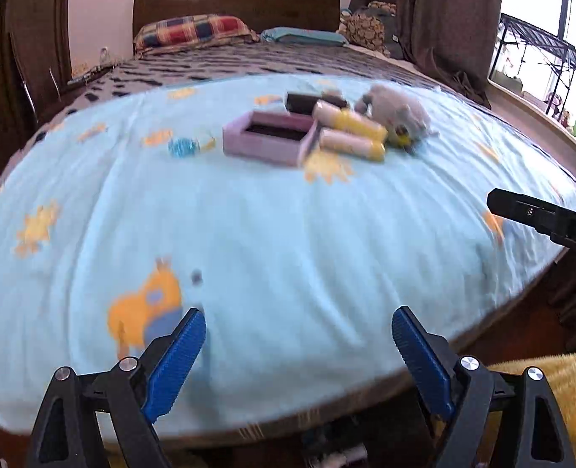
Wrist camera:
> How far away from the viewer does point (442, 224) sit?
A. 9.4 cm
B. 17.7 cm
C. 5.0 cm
B
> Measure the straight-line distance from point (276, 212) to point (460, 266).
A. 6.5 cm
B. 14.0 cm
B
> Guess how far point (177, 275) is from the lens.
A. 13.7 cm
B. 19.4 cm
A
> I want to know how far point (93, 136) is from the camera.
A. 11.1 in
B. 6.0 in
A
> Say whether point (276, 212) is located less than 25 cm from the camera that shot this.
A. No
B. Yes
B
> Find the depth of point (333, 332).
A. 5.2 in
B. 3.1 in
A
